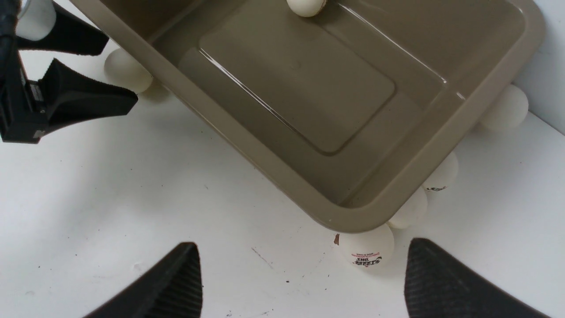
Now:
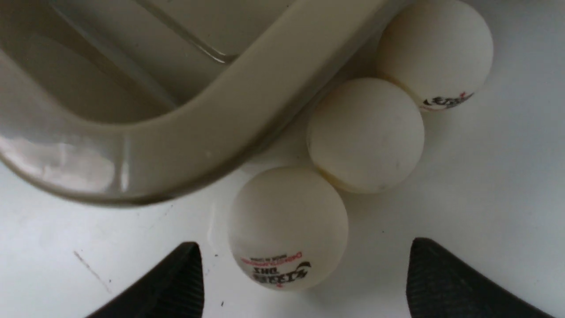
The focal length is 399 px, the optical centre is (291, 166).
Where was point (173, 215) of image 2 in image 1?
[301, 232]
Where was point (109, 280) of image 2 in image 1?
[271, 262]
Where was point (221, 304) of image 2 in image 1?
[328, 275]
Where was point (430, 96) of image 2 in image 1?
[430, 186]
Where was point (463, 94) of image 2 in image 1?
[444, 187]
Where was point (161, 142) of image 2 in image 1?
[364, 215]
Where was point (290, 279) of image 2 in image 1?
[372, 263]
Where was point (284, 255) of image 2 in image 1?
[372, 253]
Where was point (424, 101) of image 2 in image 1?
[427, 188]
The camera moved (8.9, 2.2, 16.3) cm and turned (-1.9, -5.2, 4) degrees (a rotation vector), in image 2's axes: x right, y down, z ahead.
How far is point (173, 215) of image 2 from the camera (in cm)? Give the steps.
Match in image 1: (301, 232)
Lens distortion: small
Corrected for the turn = (301, 232) rotated by (1.9, 5.2, -4) degrees = (341, 217)
Parallax in x = 341 − 173 = 168 px
Pixels from centre = 341 − 291 = 50 px
Depth = (focal length × move right − pixels from centre × move ahead) ÷ parallax = (399 × 8.9 − 50 × 16.3) ÷ 168 = (3551.1 − 815) ÷ 168 = 2736.1 ÷ 168 = 16.3 cm
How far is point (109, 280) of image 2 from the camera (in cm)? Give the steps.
Match in image 1: (271, 262)
Lens distortion: small
Corrected for the turn = (271, 262) rotated by (1.9, 5.2, -4) degrees = (313, 248)
Parallax in x = 313 − 109 = 204 px
Pixels from centre = 313 − 291 = 22 px
Depth = (focal length × move right − pixels from centre × move ahead) ÷ parallax = (399 × 8.9 − 22 × 16.3) ÷ 204 = (3551.1 − 358.6) ÷ 204 = 3192.5 ÷ 204 = 15.6 cm
